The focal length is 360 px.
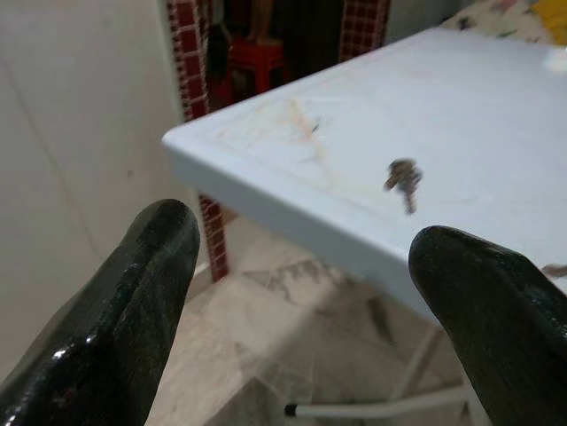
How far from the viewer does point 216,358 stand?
93.7 centimetres

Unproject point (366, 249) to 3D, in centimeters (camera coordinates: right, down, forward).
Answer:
(5.6, 2.7, 25.1)

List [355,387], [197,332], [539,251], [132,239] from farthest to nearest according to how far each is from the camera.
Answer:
[197,332], [355,387], [539,251], [132,239]

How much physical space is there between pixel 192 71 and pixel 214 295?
64.3cm

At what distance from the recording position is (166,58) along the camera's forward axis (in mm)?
759

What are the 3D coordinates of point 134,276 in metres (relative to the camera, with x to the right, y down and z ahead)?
(-0.027, 0.012, 0.064)

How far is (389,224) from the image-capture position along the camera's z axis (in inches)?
10.19

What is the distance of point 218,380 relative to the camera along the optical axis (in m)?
0.89

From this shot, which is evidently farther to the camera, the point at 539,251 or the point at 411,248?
the point at 539,251

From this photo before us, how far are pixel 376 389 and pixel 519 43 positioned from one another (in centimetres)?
89.5

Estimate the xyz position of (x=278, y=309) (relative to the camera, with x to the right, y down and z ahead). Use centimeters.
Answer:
(-2.3, 28.9, 106.0)

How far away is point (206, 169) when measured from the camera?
33.7 centimetres

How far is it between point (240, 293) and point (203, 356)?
0.22m

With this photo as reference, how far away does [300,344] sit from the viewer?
0.97 m

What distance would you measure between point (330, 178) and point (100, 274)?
256mm

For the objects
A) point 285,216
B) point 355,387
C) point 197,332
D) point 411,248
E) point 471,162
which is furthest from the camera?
point 197,332

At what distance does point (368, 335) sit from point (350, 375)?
0.13m

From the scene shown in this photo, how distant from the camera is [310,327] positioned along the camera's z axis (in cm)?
100.6

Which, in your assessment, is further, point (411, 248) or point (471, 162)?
point (471, 162)

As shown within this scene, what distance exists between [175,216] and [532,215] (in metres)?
0.28

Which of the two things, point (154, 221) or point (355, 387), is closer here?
point (154, 221)

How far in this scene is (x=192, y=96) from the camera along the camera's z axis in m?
0.81

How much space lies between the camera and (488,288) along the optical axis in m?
0.07
